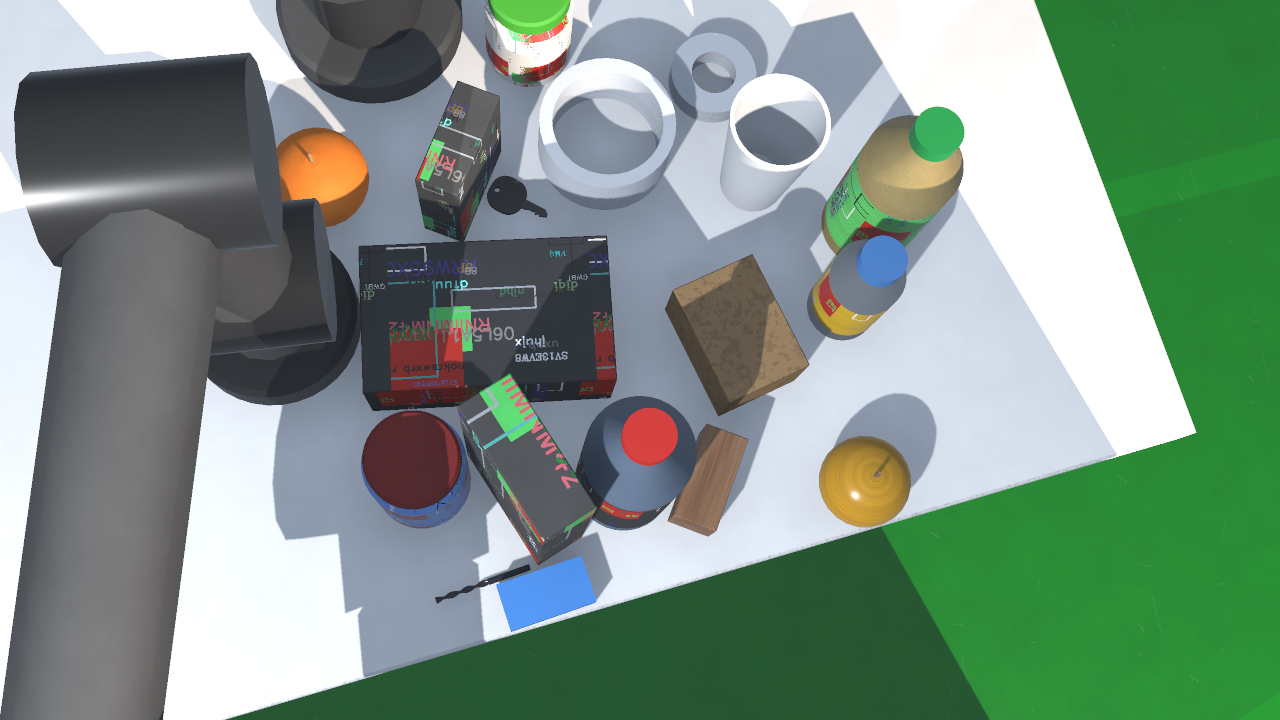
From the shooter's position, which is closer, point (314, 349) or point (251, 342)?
point (251, 342)

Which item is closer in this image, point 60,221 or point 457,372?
point 60,221

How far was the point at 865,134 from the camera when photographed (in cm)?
99.7

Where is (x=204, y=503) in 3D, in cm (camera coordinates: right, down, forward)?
(-28.6, 9.4, 89.7)

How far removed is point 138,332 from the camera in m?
0.58

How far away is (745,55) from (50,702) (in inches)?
25.04

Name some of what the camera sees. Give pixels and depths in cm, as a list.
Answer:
- box [459,161]: 86.2 cm

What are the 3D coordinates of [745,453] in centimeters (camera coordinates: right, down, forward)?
(7.2, 6.4, 93.7)

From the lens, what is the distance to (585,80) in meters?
0.95

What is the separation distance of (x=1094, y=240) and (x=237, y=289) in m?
0.61

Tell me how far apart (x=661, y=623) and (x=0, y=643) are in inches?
30.91

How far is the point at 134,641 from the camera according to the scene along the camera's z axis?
1.908 feet

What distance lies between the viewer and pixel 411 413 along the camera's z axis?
0.81m

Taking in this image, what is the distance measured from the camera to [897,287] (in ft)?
2.87

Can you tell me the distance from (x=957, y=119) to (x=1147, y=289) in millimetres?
945

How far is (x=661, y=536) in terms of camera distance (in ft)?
3.02

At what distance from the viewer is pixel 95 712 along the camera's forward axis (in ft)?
1.88
